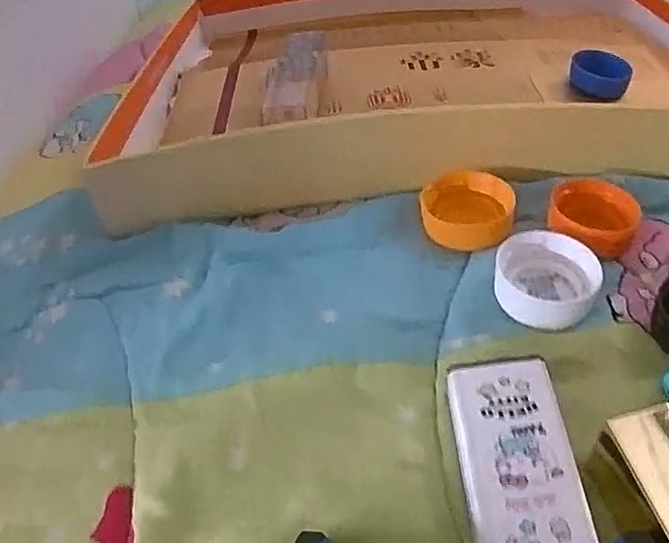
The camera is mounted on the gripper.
Please determine how far apart the surface at (17, 443) and the surface at (648, 476) are. Tell me briefly.
=> Around 16.7 centimetres.
Which is the far one, the surface at (17, 443) or the surface at (648, 476)? Tell me briefly.
=> The surface at (17, 443).
Could you estimate how far the surface at (648, 341) is from the camera? Answer in a sentence.
=> That's 14.8 centimetres.
Would you say the surface at (334, 490) sits under 6.7 centimetres away from the camera? Reply YES or NO.
=> NO
depth check: the surface at (440, 3) beyond the surface at (359, 392)? Reply YES or NO.
=> YES
Straight-line distance, the surface at (166, 494) to the surface at (359, 392)? Answer in a sentence.
=> It's about 5.5 centimetres.
